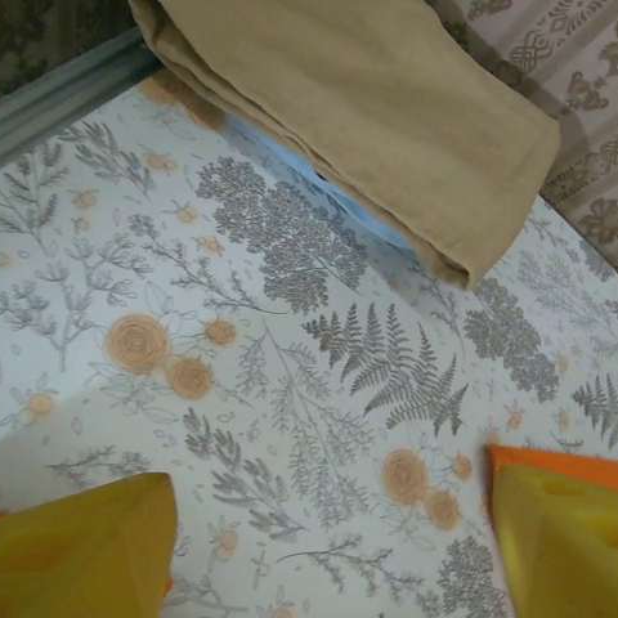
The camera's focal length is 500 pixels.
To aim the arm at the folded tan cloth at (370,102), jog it 3.4 cm to the right and 4.7 cm up.
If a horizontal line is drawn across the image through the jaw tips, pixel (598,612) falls below it.
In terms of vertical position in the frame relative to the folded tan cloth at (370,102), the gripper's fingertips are further down.
